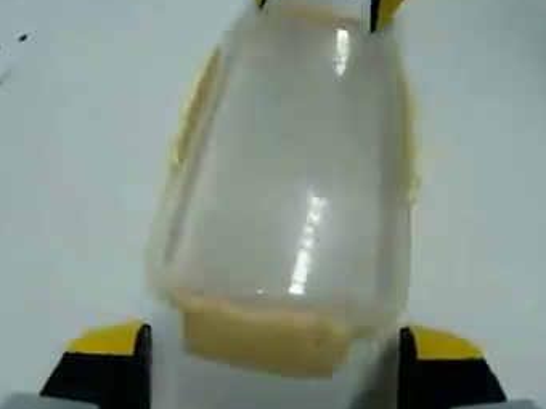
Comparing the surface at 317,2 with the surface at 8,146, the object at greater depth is the surface at 317,2.
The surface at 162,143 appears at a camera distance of one hundred sixty-six millimetres.
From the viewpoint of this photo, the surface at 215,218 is one hundred forty-seven millimetres away.
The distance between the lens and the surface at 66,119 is one hundred seventy-five millimetres.
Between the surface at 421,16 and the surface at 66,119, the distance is two hundred sixty-seven millimetres.
